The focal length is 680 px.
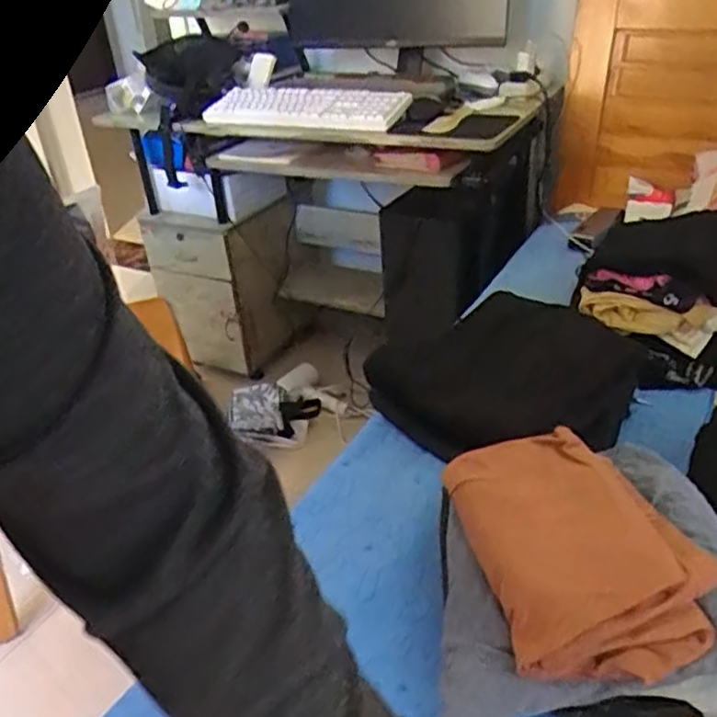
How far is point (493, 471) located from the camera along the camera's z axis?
66.7 cm

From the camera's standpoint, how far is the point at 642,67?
1.418m

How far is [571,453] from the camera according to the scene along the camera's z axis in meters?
0.670

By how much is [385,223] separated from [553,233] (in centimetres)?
37.8

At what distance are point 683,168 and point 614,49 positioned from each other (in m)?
0.314

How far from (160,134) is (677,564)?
57.65 inches

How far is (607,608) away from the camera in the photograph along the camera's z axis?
1.714 ft

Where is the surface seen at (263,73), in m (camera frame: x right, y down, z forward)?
(-0.224, -0.672, 1.603)

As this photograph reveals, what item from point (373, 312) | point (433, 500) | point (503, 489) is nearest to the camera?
point (503, 489)

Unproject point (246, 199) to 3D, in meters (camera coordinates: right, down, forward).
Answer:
(-0.279, -0.399, 1.702)

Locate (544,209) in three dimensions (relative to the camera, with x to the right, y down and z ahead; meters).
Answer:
(0.456, -0.366, 1.669)

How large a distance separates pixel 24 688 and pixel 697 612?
3.972 ft

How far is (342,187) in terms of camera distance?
196.6 centimetres

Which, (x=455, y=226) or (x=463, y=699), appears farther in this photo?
(x=455, y=226)

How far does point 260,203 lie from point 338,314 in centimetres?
34.8

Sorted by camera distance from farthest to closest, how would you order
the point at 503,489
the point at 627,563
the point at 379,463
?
1. the point at 379,463
2. the point at 503,489
3. the point at 627,563

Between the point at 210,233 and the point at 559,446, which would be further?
the point at 210,233

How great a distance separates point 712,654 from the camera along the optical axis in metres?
0.522

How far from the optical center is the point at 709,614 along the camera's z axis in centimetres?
53.1

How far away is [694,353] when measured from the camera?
3.182ft

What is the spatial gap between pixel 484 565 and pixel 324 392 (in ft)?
4.133

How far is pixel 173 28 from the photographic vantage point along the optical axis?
2142 mm

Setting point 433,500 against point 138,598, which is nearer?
point 138,598
